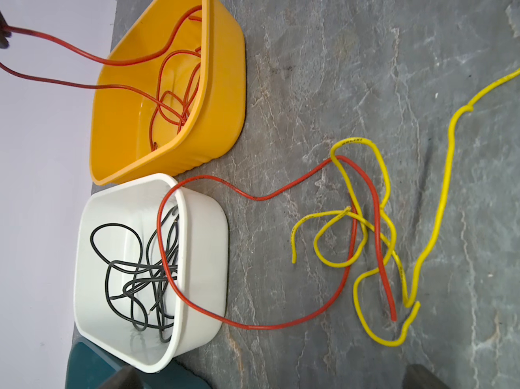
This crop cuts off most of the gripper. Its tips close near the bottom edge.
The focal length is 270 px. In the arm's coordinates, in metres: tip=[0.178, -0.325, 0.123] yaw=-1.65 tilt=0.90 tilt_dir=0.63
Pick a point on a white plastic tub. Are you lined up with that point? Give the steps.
White plastic tub: at (126, 204)
Spot straight below the gripper: (369, 335)
Gap right in the picture ~ -0.286 m
Gap up in the picture ~ 0.127 m
Picture right, in the arm's axes = (cos(yaw), sin(yaw)) = (cos(-1.65), sin(-1.65)) = (-0.079, -0.997)
Picture up, in the arm's axes = (-sin(yaw), cos(yaw)) = (0.997, -0.079)
Move = gap right * picture right + gap up * picture up = -0.286 * (-0.079, -0.997) + 0.127 * (0.997, -0.079) = (0.149, 0.275) m
New position = tip + move = (0.178, -0.325) + (0.149, 0.275) = (0.327, -0.050) m
Distance to move = sqrt(0.149**2 + 0.275**2) = 0.313 m
Lined up (within 0.02 m)? 0.313 >= 0.02, so no
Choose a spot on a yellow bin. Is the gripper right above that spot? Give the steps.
Yellow bin: at (124, 135)
Spot straight below the gripper: (369, 335)
Gap right in the picture ~ -0.322 m
Gap up in the picture ~ 0.230 m
Picture right, in the arm's axes = (cos(yaw), sin(yaw)) = (cos(-1.65), sin(-1.65)) = (-0.079, -0.997)
Picture up, in the arm's axes = (-sin(yaw), cos(yaw)) = (0.997, -0.079)
Move = gap right * picture right + gap up * picture up = -0.322 * (-0.079, -0.997) + 0.230 * (0.997, -0.079) = (0.255, 0.303) m
New position = tip + move = (0.178, -0.325) + (0.255, 0.303) = (0.433, -0.022) m
Distance to move = sqrt(0.255**2 + 0.303**2) = 0.396 m
Lined up (within 0.02 m)? 0.396 >= 0.02, so no
